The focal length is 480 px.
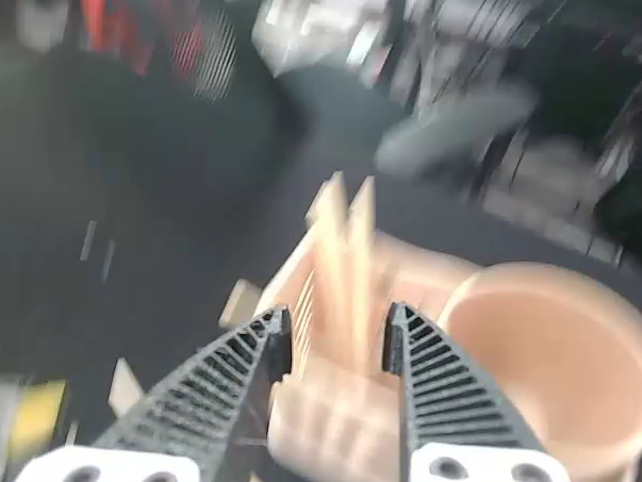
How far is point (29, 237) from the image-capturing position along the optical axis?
397mm

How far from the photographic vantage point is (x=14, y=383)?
0.330 meters

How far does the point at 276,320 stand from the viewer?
0.123 metres

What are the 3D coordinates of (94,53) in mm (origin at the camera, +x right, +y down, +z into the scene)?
(-255, -211, 540)

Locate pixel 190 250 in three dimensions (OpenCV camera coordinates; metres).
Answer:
(-0.106, 0.008, 0.391)

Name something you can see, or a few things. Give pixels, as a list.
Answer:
- nested paper cups (548, 344)
- beige basket (335, 433)

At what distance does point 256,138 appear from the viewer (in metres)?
0.464

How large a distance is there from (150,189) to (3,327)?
0.154 meters

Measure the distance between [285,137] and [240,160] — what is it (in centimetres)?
5.1

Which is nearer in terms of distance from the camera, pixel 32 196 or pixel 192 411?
pixel 192 411

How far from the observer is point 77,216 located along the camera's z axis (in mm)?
411

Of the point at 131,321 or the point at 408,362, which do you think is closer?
the point at 408,362

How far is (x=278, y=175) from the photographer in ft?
1.433

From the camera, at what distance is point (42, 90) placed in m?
0.504

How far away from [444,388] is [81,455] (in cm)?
6.4

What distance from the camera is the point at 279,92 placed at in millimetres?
503

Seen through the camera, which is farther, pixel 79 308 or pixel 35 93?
pixel 35 93

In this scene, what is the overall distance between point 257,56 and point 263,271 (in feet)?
0.906
